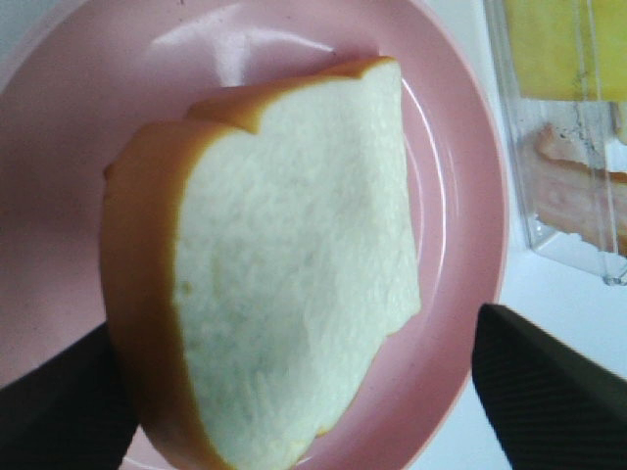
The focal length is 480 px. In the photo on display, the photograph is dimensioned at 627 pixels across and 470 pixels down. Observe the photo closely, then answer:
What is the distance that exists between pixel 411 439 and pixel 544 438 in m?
0.133

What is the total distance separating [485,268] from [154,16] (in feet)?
0.561

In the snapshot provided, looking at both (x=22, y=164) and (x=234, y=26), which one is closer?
(x=22, y=164)

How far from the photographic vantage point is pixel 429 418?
0.215 meters

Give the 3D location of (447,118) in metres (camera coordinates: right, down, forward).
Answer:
(0.057, -0.040, 0.204)

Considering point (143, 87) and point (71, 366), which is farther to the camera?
point (143, 87)

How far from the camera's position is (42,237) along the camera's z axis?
0.449 ft

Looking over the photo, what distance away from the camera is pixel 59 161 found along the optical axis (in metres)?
0.137

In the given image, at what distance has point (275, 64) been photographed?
171 mm

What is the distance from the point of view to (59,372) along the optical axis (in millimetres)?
87

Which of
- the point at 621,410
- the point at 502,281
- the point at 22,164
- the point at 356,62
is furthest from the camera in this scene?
the point at 502,281

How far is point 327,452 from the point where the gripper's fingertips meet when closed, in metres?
0.112

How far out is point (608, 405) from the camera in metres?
0.075

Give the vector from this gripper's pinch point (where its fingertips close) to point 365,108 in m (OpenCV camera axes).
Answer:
(0.016, -0.063, 0.023)

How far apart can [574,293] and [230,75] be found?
0.911ft

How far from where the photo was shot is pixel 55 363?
90mm

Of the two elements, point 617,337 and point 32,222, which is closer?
point 32,222

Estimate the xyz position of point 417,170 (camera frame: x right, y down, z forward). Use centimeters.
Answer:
(4.7, -1.9, 21.3)

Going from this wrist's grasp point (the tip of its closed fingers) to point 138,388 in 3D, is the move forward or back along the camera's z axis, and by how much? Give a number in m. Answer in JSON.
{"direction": "back", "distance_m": 0.031}

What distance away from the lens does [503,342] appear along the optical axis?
105 mm

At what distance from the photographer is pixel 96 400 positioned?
0.092 meters

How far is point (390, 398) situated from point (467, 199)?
0.097 metres

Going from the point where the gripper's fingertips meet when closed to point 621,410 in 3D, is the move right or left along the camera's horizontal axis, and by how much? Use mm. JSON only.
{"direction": "right", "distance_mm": 47}

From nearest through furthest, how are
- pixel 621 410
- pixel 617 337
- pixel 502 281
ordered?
pixel 621 410, pixel 502 281, pixel 617 337

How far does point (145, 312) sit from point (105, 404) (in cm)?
2.7

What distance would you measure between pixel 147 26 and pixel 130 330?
0.094 meters

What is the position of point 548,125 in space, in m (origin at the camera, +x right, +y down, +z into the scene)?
(0.119, -0.044, 0.245)
